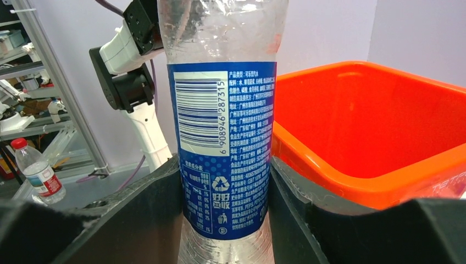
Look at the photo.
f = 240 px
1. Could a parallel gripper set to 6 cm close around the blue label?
Yes
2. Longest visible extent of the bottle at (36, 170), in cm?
Looks like 22.5 cm.
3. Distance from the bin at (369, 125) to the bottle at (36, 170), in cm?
It comes to 89.4 cm.
